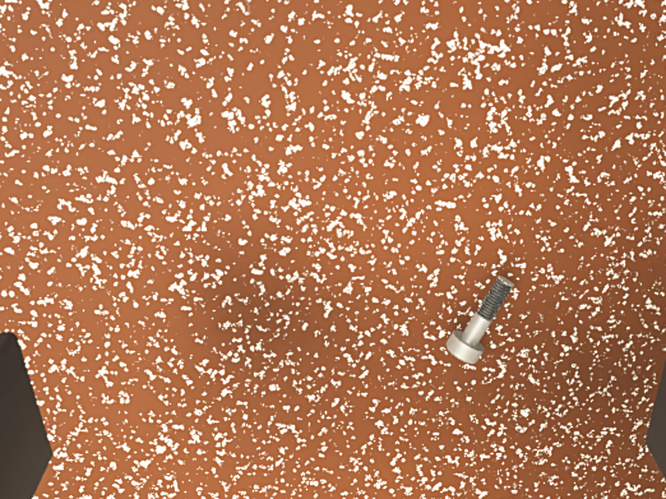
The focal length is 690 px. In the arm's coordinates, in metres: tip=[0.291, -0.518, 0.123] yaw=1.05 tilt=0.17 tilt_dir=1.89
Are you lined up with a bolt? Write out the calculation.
Bolt: at (479, 323)
Where the gripper would land: (310, 237)
Offset right in the picture ≈ 0.043 m
Offset up in the picture ≈ -0.025 m
Picture right, in the arm's axes = (cos(yaw), sin(yaw)) = (cos(1.05), sin(1.05)) = (0.498, 0.867)
Picture up, in the arm's axes = (-sin(yaw), cos(yaw)) = (-0.867, 0.498)
Move = offset right × picture right + offset up × picture up = 0.043 × (0.498, 0.867) + (-0.025) × (-0.867, 0.498) = (0.043, 0.025) m
Target = tip + move = (0.291, -0.518) + (0.043, 0.025) = (0.334, -0.493) m
Length of the move = √(0.043² + 0.025²) = 0.050 m
Lined up (within 0.02 m)? 0.050 ≥ 0.02, so no
